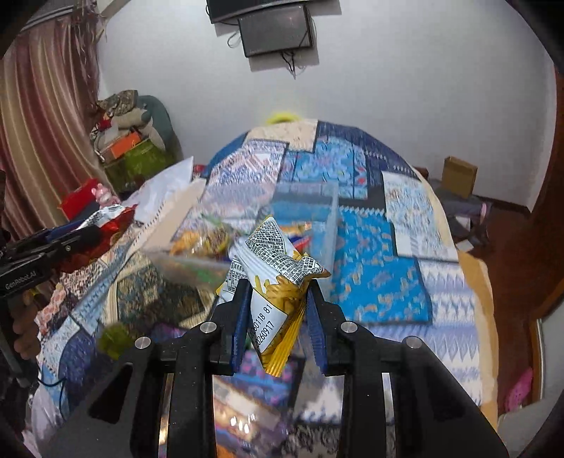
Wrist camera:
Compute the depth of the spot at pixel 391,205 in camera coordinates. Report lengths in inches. 15
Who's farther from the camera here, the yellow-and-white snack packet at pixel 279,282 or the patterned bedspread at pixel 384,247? patterned bedspread
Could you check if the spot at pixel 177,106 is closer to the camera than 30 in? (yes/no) no
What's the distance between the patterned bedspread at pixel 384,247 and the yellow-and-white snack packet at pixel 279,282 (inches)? 10
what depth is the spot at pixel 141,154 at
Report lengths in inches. 51
